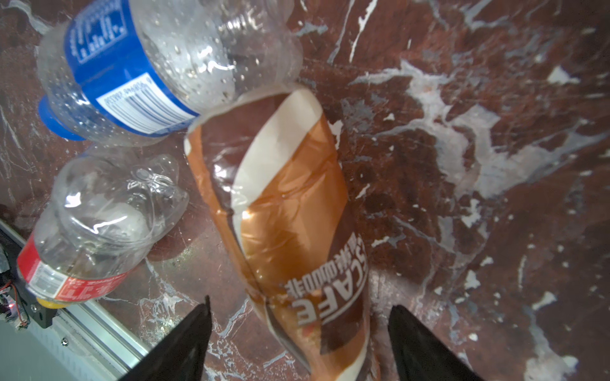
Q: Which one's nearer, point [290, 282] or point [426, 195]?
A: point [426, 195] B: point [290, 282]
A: B
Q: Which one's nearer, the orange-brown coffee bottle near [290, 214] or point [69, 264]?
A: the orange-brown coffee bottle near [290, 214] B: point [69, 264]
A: A
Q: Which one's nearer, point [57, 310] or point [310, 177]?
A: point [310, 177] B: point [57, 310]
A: A
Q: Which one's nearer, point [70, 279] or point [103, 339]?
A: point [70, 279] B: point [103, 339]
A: A
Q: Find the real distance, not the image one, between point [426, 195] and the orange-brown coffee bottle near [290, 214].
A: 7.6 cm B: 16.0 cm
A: A
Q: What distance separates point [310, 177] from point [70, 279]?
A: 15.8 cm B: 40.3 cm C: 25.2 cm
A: A
